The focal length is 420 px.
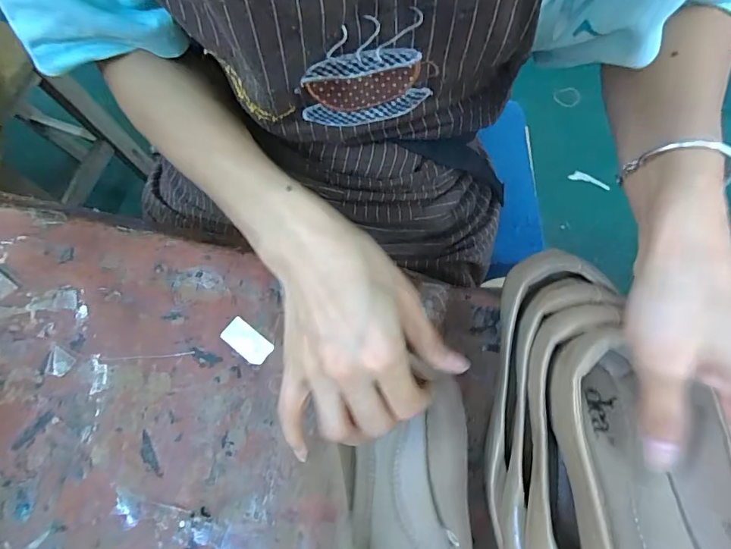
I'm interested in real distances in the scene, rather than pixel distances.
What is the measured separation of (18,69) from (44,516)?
677mm

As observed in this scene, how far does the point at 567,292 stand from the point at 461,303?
92mm

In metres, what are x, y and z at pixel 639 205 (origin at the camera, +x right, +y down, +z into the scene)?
(0.153, -0.038, 0.237)

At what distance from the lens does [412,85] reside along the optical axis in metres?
0.260

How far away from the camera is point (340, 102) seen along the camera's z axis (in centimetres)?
26.9

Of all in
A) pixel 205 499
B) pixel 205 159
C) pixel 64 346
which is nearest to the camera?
pixel 205 159

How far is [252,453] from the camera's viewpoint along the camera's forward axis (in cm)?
30.6

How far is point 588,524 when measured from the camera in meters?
0.199

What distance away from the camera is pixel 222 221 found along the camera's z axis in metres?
0.444

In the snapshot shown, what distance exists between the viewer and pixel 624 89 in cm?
28.2

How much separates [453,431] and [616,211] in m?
1.049

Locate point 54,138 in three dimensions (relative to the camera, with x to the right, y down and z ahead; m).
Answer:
(-0.752, -0.330, 1.025)

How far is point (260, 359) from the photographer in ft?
1.066

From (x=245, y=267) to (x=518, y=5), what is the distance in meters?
0.254

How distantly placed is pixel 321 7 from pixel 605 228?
111.5 centimetres

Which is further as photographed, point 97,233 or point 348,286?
point 97,233

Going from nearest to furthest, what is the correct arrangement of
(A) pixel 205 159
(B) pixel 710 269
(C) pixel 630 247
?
1. (B) pixel 710 269
2. (A) pixel 205 159
3. (C) pixel 630 247

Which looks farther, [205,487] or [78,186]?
[78,186]

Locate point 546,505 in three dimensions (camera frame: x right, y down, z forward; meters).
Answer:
(0.092, 0.117, 0.215)

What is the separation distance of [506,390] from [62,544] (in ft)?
1.056

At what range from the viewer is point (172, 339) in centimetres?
33.2

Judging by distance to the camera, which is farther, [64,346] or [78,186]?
[78,186]

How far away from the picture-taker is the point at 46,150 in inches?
39.54
